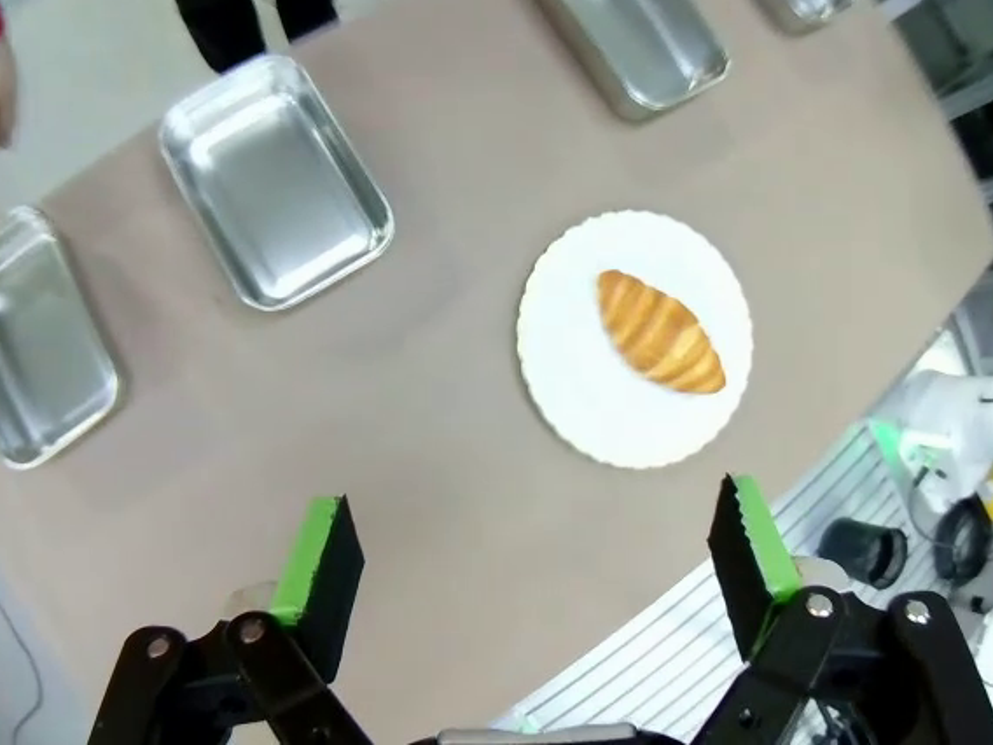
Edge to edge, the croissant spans seven centimetres.
